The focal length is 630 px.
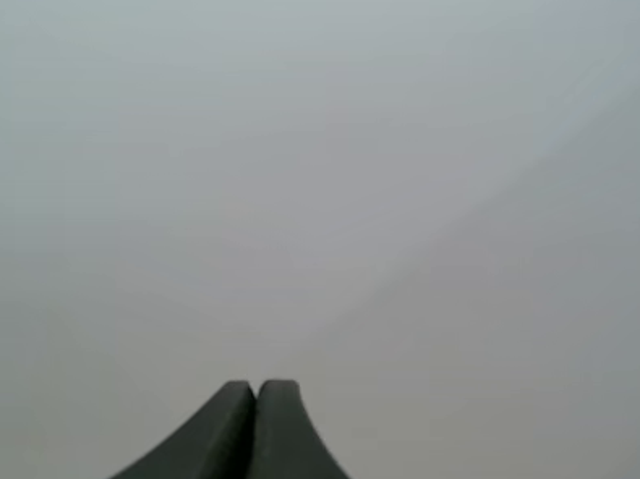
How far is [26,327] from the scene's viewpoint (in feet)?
1.128

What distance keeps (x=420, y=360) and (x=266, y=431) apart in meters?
0.292

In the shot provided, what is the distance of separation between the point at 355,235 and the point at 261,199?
56 mm

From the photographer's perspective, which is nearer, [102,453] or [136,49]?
[136,49]

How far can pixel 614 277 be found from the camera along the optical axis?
0.376 m

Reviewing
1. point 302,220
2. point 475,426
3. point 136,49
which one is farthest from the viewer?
point 475,426

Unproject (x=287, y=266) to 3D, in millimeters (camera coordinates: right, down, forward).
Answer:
(-18, 15, 352)

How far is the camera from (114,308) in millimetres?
347

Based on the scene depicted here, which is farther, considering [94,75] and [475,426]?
[475,426]

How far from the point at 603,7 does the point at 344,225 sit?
184mm

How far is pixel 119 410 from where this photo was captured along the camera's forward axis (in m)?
0.363

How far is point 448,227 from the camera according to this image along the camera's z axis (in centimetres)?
35.7

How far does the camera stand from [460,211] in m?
0.355

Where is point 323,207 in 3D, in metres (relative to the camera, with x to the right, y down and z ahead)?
(0.002, -0.017, 0.346)

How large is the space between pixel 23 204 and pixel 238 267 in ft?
0.381

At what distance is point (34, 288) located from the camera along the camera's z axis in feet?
1.111

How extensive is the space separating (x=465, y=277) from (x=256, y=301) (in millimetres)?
122

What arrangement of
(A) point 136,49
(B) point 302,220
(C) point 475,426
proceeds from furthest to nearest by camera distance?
(C) point 475,426
(B) point 302,220
(A) point 136,49

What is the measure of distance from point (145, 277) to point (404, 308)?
5.80 inches

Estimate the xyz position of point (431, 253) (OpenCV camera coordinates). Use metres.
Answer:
(0.064, 0.008, 0.360)

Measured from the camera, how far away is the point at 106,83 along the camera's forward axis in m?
0.315

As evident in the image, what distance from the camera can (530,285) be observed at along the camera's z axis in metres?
0.371

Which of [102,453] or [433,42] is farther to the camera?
[102,453]
